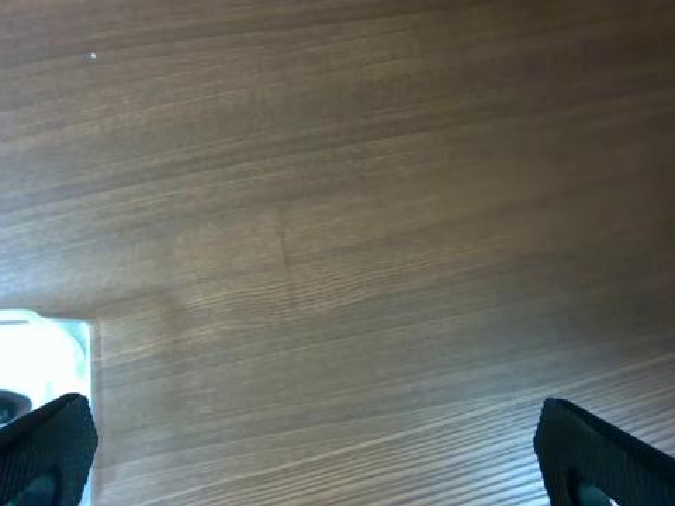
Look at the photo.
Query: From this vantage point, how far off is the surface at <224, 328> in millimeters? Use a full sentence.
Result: The surface at <224, 328> sits 397 mm from the camera.
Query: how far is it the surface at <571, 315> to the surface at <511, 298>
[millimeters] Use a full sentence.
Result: The actual distance between the surface at <571, 315> and the surface at <511, 298> is close to 60 mm.
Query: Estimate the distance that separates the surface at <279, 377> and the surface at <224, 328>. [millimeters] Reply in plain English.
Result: Straight-line distance, the surface at <279, 377> to the surface at <224, 328>: 65 mm.
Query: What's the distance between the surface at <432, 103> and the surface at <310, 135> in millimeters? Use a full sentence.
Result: Taking depth into account, the surface at <432, 103> and the surface at <310, 135> are 122 mm apart.
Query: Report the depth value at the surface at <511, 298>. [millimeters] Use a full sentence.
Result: The z-distance from the camera to the surface at <511, 298> is 427 mm.
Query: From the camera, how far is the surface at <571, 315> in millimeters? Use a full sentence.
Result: Along the camera's viewing axis, the surface at <571, 315> is 431 mm out.
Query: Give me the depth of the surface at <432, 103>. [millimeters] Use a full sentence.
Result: The z-distance from the camera to the surface at <432, 103> is 441 mm.
